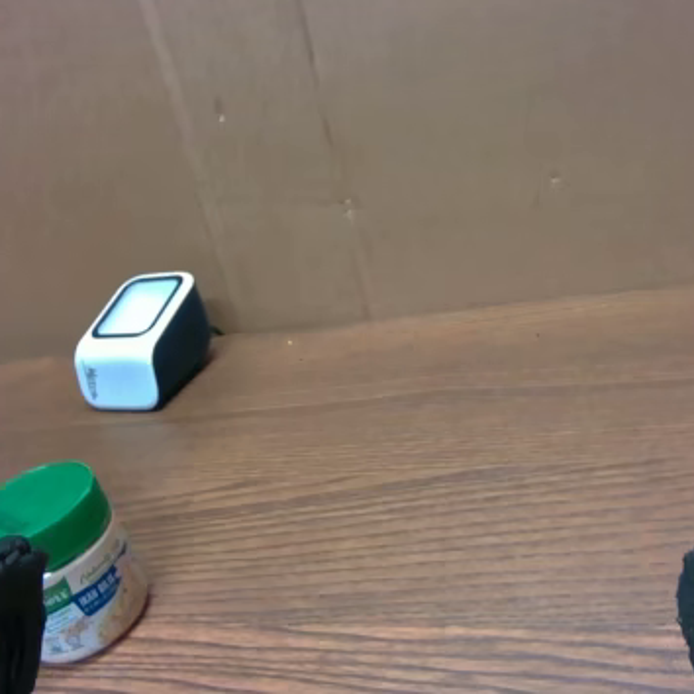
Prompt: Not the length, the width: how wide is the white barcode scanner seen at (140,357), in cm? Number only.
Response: 14.1

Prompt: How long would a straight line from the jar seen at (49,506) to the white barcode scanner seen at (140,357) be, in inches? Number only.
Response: 9.8

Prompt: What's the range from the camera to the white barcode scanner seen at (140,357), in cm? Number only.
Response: 54.9

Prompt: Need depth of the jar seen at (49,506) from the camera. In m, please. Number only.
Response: 0.313

